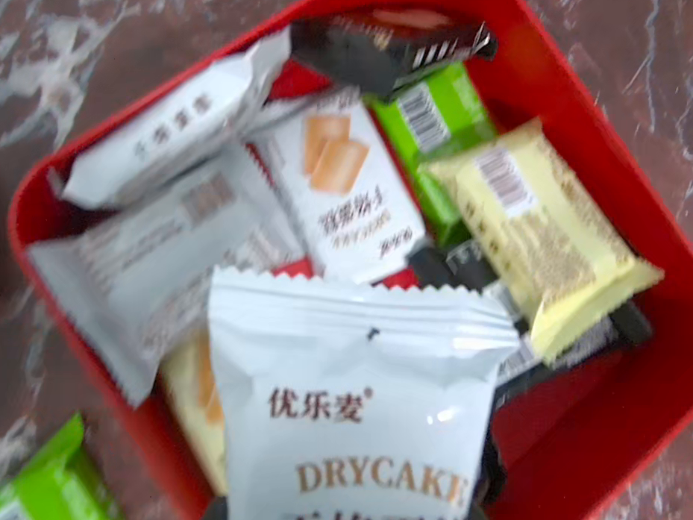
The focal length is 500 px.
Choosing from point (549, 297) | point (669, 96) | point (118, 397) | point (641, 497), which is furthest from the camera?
point (669, 96)

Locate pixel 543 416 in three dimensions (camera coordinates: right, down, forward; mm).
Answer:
(85, 63, 223)

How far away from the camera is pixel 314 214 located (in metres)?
0.198

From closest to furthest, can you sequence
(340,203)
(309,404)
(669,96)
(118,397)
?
(309,404), (118,397), (340,203), (669,96)

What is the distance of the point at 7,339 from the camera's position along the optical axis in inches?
7.70

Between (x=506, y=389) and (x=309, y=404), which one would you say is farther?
(x=506, y=389)

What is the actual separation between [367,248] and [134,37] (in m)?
0.133

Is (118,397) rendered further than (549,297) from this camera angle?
No

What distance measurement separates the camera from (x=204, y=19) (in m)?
0.218

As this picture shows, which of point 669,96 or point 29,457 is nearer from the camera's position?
point 29,457

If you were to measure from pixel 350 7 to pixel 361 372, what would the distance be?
0.470 ft

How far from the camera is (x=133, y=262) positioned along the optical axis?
168 mm

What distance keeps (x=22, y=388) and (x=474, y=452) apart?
0.185 meters

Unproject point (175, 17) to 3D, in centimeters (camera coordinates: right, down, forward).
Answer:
(-7.6, -10.1, 21.6)

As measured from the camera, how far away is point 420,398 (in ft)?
0.273

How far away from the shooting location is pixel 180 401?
0.593 feet

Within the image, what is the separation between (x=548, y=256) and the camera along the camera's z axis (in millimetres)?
181

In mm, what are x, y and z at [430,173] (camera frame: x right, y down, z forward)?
(34, -33, 202)

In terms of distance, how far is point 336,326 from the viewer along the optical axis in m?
0.087

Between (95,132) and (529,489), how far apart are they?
19.3cm

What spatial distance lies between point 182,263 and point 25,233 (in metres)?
0.048

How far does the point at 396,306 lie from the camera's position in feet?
0.293

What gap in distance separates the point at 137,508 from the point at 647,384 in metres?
0.206
